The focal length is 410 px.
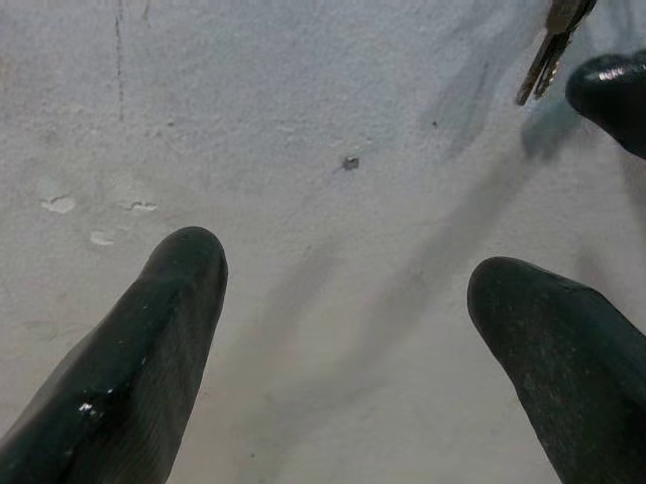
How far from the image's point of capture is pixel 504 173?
0.667 ft

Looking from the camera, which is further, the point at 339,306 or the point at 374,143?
the point at 339,306

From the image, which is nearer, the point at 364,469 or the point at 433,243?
the point at 433,243

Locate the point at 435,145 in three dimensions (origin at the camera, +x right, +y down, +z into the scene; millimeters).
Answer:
(52, -45, 194)

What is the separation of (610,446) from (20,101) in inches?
9.12

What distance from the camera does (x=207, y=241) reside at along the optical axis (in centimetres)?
9.4

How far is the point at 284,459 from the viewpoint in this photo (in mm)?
335

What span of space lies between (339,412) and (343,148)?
0.204m

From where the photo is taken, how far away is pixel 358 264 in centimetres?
23.0

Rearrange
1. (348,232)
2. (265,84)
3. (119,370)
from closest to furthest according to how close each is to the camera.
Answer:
(119,370) < (265,84) < (348,232)

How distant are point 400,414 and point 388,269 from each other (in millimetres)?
140

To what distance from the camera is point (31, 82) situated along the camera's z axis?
176mm

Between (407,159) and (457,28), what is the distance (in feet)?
0.193

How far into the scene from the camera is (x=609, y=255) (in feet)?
0.762

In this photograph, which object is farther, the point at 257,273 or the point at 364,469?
the point at 364,469

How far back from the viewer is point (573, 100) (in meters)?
0.184

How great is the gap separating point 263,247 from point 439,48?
0.128 meters

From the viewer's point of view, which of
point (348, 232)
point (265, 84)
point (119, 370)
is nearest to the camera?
point (119, 370)

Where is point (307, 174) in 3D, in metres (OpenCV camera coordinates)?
(-0.009, -0.032, 0.202)

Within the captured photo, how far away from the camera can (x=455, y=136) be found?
0.192 metres

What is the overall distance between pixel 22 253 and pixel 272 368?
0.522 ft

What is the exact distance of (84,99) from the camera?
0.180 meters

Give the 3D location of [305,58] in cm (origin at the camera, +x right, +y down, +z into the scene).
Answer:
(-0.9, -7.7, 17.4)
